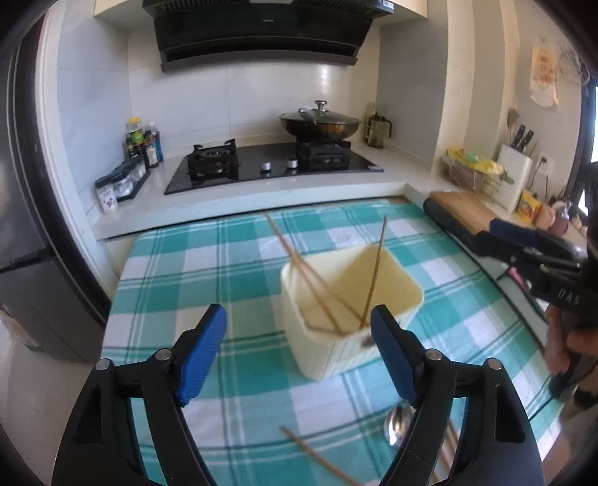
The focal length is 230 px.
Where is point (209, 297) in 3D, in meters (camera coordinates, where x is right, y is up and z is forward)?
(-0.163, -0.093, 0.401)

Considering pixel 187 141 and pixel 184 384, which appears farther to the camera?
pixel 187 141

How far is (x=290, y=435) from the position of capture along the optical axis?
0.224 metres

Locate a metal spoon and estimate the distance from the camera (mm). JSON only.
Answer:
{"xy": [398, 425], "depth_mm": 212}

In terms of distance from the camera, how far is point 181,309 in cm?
37.4

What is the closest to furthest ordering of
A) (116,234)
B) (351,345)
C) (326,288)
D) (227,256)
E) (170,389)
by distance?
(170,389)
(351,345)
(326,288)
(227,256)
(116,234)

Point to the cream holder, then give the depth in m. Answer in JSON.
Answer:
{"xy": [388, 295], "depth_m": 0.309}

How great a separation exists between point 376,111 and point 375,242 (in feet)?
2.801

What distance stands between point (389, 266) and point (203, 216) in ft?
1.603

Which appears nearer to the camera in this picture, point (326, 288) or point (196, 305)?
point (326, 288)

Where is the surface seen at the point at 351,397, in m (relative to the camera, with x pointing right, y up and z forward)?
(0.076, -0.209, 0.267)

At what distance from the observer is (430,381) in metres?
0.060

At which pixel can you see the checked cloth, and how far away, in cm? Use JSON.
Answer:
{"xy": [168, 269], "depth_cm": 45.1}

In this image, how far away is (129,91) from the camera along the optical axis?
2.179ft

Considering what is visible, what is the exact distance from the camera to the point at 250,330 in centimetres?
35.4

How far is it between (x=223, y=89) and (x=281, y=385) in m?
1.115

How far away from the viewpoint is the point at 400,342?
0.273ft

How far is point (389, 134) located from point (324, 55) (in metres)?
0.514

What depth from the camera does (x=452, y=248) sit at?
1.725 ft

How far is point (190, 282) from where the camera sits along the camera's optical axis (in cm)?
42.8
